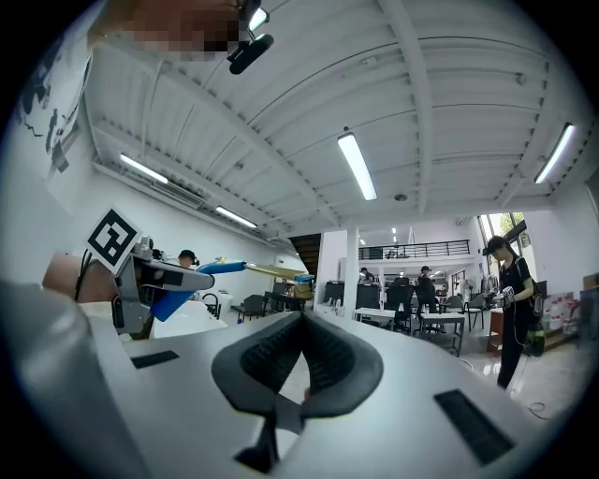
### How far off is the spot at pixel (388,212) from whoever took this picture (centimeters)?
Measured from the camera, the spot at pixel (388,212) is 306.4 cm away.

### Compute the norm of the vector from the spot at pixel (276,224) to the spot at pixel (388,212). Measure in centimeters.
The actual distance between the spot at pixel (276,224) and the spot at pixel (388,212) is close to 320.7 cm.

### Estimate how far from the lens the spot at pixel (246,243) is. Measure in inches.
The spot at pixel (246,243) lies at roughly 214.4 in from the camera.

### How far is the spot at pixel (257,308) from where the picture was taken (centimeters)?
The spot at pixel (257,308) appears at a camera distance of 307.8 cm.

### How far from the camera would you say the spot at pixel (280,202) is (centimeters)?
The depth of the spot at pixel (280,202) is 342.4 cm.

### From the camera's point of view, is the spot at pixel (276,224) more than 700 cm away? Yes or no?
No.

